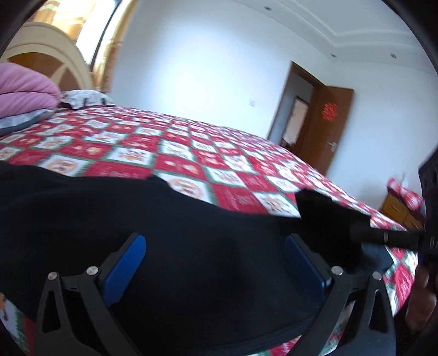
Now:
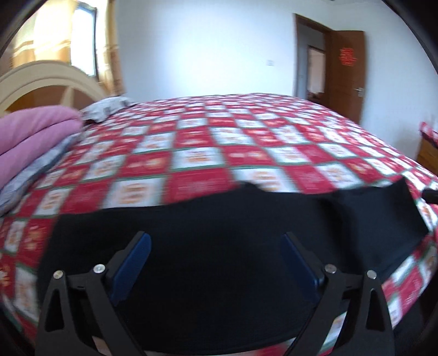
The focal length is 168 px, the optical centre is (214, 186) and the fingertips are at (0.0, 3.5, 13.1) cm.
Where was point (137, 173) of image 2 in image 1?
[75, 153]
